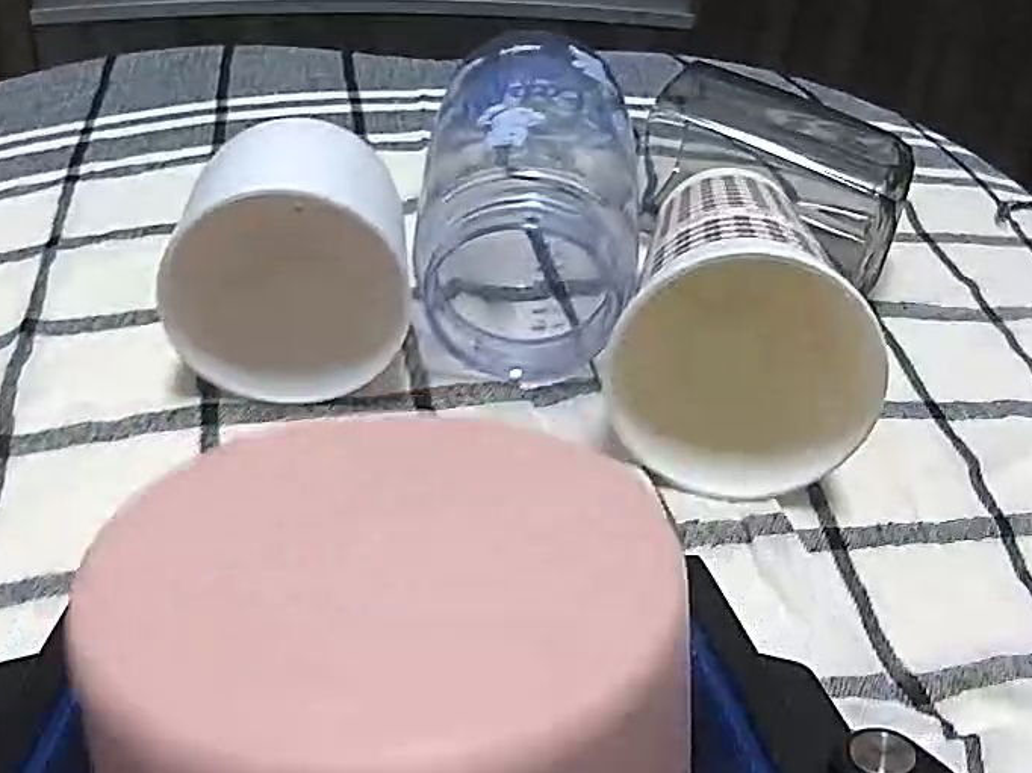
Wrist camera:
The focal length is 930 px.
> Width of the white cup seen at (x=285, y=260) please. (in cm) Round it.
6 centimeters
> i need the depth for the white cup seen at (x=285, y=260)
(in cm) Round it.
24 centimeters
